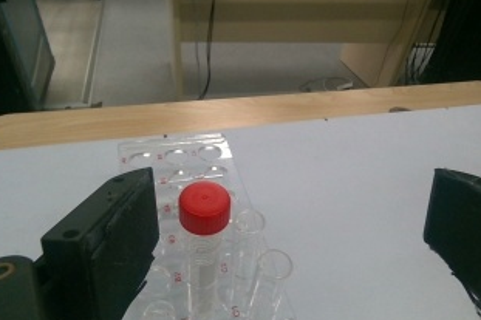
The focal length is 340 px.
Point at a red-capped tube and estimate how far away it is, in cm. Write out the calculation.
Position in the image: (204, 228)
Edge pixels: (204, 181), (204, 235)
Apparent size = 235 - 181 = 54 px
Physical size ≈ 2.2 cm
Depth = focal length × physical size / apparent size = 340 × 2.2 / 54 = 13.9 cm
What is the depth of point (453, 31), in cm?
129.1
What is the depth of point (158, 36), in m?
2.322
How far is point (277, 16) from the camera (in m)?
1.440
